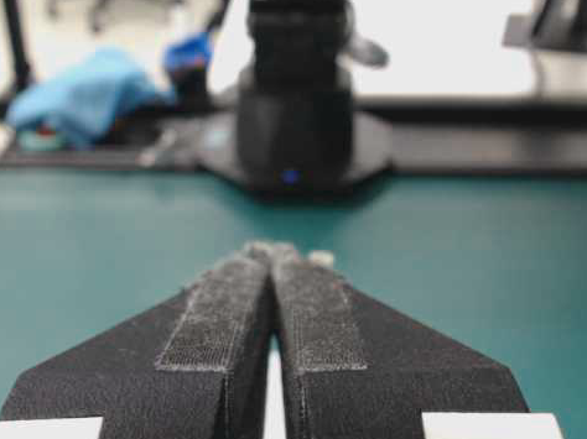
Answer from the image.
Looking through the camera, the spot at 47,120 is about 0.832 meters away.
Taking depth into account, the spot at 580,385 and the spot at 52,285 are 0.409 meters apart.
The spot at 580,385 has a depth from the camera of 0.564 meters.
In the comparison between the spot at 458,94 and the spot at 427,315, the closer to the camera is the spot at 427,315.
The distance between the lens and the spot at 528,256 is 0.701 meters.
